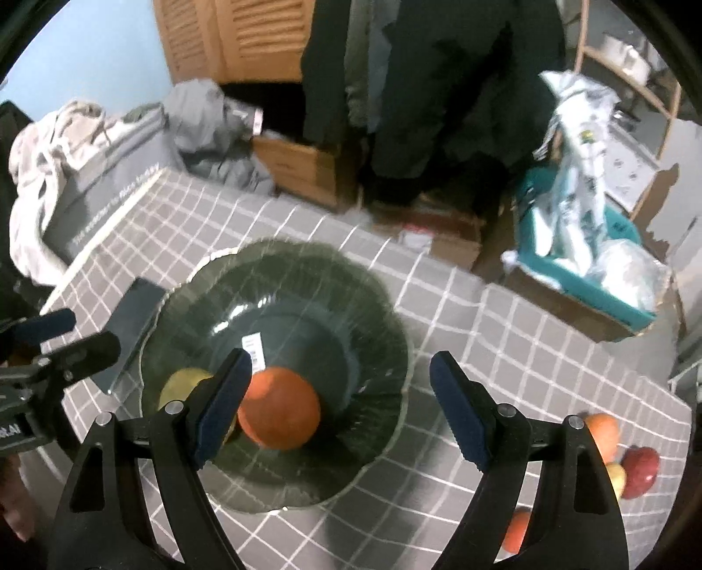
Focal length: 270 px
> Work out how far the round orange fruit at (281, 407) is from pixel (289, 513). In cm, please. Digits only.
10.7
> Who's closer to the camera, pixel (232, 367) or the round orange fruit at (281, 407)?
pixel (232, 367)
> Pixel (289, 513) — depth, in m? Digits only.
0.165
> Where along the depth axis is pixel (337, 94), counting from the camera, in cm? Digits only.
42.5
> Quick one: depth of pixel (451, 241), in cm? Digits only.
58.2
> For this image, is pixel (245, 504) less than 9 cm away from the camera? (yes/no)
No
